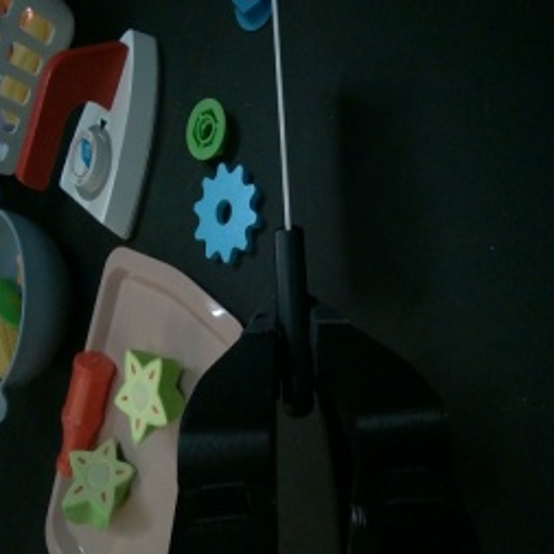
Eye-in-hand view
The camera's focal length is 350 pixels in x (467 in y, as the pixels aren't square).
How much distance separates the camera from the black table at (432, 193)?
17.3 cm
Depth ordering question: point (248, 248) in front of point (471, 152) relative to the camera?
Nope
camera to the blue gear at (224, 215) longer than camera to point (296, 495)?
Yep
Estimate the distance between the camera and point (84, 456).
24.7 cm
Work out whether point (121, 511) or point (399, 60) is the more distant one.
Point (121, 511)
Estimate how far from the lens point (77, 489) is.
23.8 cm
